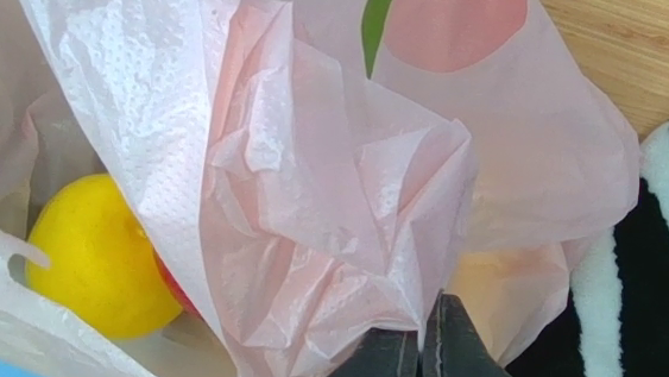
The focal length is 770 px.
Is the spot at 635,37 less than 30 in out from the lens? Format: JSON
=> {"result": true}
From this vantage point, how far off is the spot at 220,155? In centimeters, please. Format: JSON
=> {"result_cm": 13.2}
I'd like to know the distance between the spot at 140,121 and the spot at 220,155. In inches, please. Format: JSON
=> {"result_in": 0.6}
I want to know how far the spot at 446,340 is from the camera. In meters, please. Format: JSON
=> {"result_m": 0.110}
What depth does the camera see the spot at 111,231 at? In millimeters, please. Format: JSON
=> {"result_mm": 315}
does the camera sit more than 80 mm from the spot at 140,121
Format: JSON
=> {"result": true}
